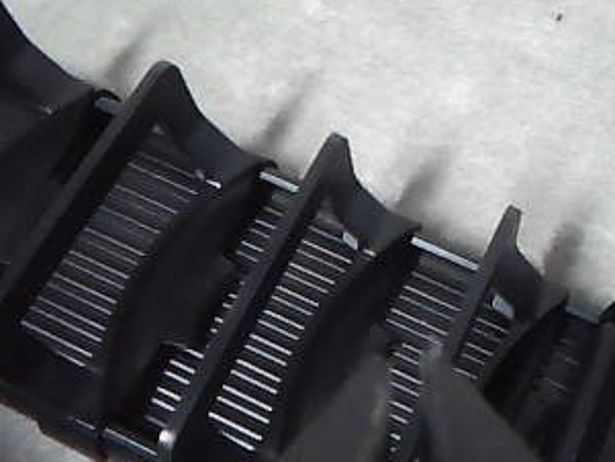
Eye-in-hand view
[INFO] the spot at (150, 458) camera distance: 30.7 cm.
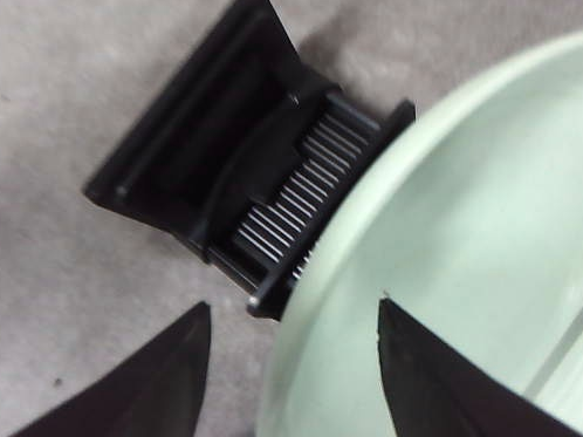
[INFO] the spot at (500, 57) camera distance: 27.1 cm.
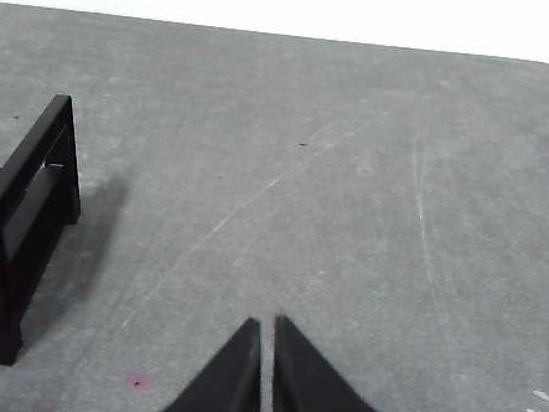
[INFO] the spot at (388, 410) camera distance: 25.2 cm.
